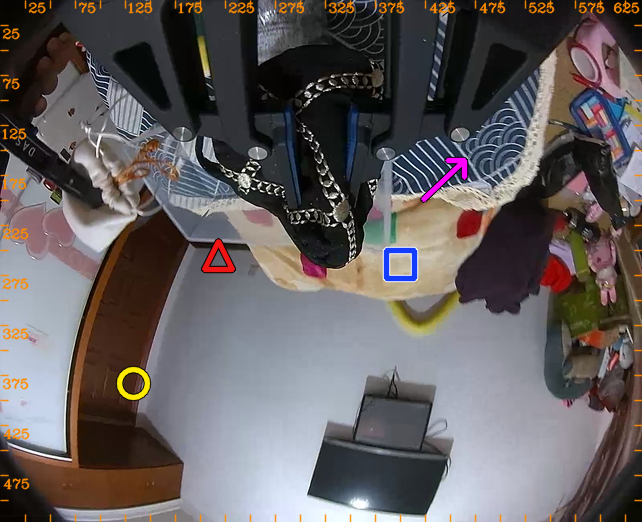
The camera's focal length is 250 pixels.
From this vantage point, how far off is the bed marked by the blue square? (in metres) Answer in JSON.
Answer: {"estimate_m": 0.62}
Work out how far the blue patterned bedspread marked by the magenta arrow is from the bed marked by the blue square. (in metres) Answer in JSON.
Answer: {"estimate_m": 0.44}
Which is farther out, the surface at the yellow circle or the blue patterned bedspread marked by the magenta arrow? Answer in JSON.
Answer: {"estimate": "surface at the yellow circle"}
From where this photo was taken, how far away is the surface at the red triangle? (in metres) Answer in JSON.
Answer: {"estimate_m": 2.20}
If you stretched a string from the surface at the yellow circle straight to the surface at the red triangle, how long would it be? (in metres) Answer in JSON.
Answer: {"estimate_m": 1.55}
